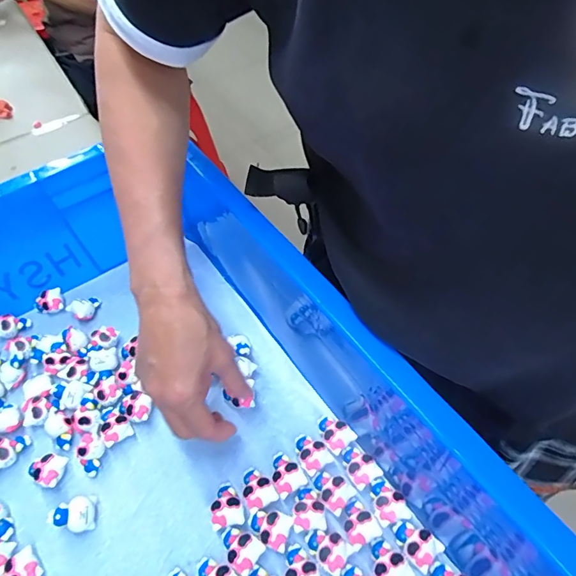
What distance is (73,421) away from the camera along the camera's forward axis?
1.368 ft

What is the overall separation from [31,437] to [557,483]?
48.7 cm

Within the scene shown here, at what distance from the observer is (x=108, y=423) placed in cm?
41.1

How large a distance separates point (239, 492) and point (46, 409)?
20.0cm

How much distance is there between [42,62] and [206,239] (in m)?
0.682

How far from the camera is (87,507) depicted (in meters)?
0.370

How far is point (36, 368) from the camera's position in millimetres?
464

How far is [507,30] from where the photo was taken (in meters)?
0.145

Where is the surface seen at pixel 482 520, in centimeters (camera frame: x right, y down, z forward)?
(14.5, 17.3, 34.4)

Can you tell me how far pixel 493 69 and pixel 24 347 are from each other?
47.7cm

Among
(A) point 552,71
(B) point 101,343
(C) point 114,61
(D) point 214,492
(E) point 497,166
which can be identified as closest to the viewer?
(A) point 552,71

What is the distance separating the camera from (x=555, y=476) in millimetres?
414

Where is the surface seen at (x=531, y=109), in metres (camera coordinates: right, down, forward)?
(0.084, -0.061, 0.158)

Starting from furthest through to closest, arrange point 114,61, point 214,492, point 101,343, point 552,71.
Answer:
point 101,343 > point 214,492 > point 114,61 > point 552,71

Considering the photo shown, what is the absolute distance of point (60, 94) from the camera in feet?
2.668

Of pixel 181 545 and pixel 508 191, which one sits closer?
pixel 508 191

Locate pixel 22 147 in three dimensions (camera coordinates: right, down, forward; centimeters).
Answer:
(-42.6, -22.5, 73.6)

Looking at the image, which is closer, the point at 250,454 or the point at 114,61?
the point at 114,61

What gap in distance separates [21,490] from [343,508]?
277 mm

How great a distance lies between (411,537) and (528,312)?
22.4 cm

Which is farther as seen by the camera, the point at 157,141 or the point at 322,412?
the point at 322,412

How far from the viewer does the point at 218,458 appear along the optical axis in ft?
1.322

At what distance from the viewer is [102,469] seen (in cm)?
40.2
